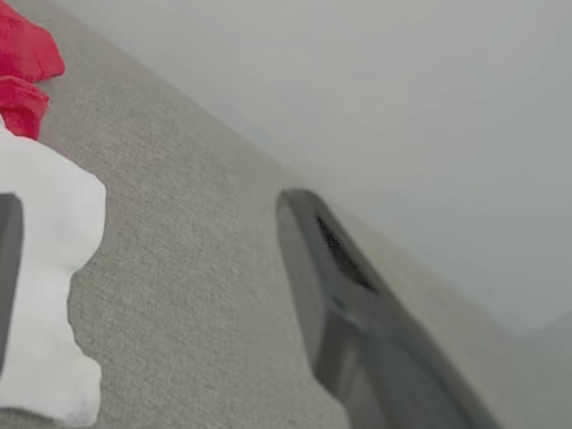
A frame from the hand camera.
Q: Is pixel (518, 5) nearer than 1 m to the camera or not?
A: yes
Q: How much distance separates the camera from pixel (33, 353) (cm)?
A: 20.8 cm
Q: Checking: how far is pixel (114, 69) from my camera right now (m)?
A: 0.396 m
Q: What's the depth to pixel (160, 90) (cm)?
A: 41.9 cm
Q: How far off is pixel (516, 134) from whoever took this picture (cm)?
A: 70.0 cm
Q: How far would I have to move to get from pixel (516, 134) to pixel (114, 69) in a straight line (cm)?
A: 45.5 cm
